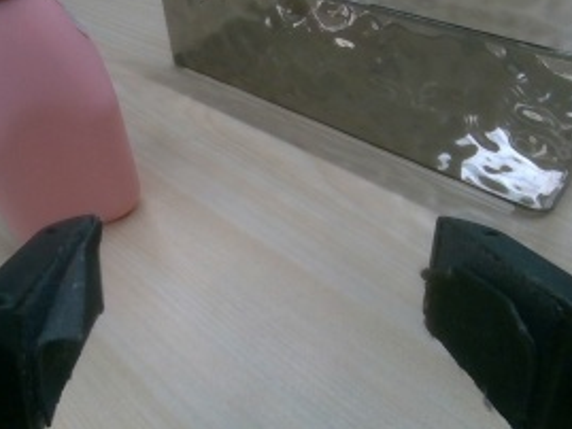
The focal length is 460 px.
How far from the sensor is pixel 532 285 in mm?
77

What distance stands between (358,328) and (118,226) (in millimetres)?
124

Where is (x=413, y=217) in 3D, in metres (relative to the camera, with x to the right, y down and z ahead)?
(0.060, 0.001, 0.232)

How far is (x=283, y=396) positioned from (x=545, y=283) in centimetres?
11.7

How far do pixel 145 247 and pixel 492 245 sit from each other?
0.536 feet

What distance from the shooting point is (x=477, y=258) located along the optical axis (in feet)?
0.29

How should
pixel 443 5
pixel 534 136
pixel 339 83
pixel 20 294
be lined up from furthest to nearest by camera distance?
pixel 443 5
pixel 339 83
pixel 534 136
pixel 20 294

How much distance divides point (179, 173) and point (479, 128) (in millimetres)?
148

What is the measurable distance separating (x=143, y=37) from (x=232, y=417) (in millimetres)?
308

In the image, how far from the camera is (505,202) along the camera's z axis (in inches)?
9.42

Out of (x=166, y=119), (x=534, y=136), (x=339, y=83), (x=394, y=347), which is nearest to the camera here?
(x=394, y=347)

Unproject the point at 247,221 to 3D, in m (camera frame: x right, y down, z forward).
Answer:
(-0.019, 0.004, 0.227)

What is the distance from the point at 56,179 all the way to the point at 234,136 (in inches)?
4.48

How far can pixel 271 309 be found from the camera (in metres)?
0.20

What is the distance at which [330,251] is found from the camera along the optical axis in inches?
8.51

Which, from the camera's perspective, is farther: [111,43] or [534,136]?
[111,43]

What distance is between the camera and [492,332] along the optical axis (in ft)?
0.28

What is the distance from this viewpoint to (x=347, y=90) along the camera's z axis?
0.25m

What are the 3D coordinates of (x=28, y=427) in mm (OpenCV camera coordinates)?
(-38, 31, 63)

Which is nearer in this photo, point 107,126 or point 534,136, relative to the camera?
point 107,126

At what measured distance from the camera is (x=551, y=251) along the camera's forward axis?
220 millimetres

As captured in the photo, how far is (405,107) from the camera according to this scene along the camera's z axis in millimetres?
235

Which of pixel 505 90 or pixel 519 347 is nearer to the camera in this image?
pixel 519 347
